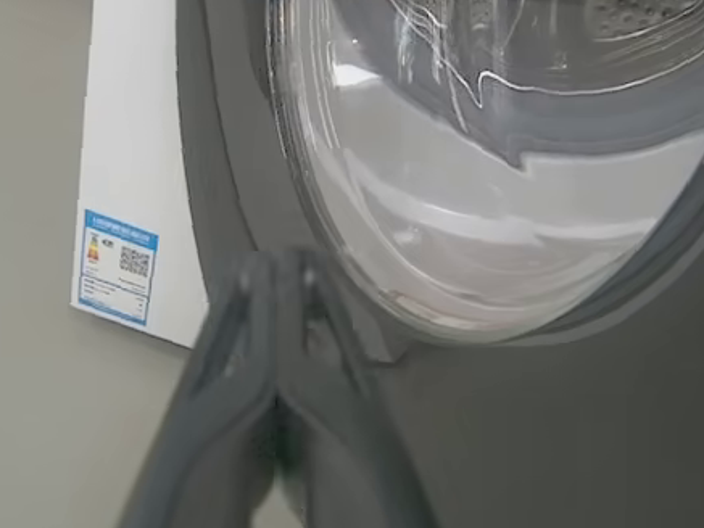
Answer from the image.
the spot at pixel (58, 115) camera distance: 34.3 in
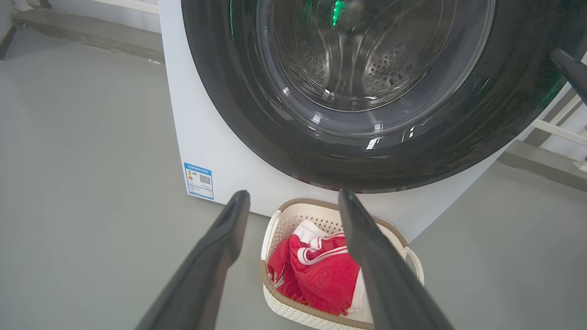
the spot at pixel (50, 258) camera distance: 15.9 in
